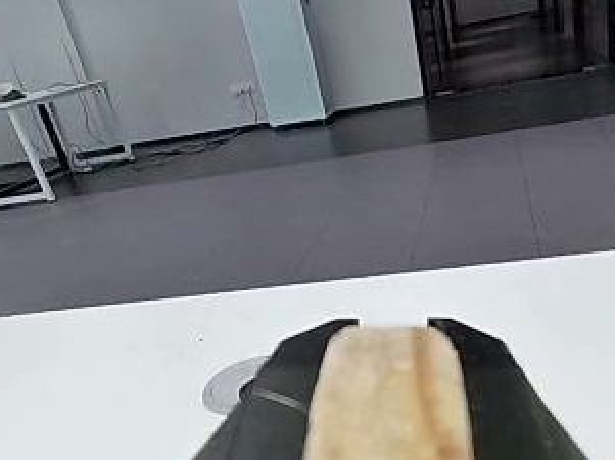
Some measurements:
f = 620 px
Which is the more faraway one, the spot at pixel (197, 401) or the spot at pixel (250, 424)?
The spot at pixel (197, 401)
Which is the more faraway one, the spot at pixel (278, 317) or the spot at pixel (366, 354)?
The spot at pixel (278, 317)
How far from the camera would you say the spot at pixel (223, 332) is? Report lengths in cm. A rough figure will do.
Roughly 41 centimeters
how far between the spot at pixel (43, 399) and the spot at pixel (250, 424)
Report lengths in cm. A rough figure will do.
Roughly 36 centimeters
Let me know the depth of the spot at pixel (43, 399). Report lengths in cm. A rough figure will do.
Roughly 39 centimeters
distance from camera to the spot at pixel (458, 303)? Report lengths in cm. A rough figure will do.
Roughly 38 centimeters
